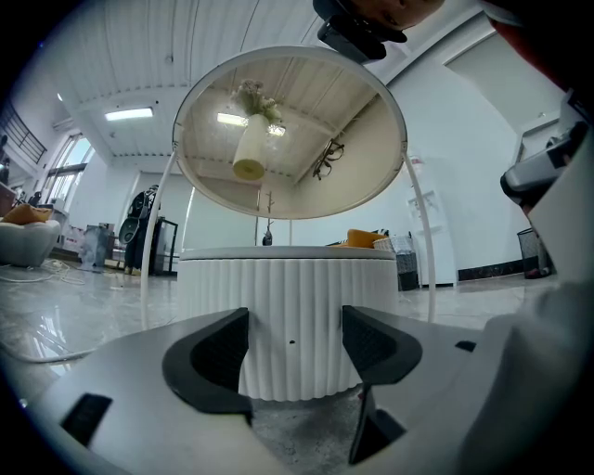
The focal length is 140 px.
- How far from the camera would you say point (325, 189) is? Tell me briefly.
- I'd say 0.416 m.
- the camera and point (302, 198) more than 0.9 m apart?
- no
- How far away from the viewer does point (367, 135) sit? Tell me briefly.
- Approximately 0.224 m.
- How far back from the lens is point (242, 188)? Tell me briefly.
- Roughly 0.394 m.
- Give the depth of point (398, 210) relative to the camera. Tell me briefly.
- About 1.357 m.
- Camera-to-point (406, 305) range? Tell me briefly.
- Somewhere near 0.517 m.
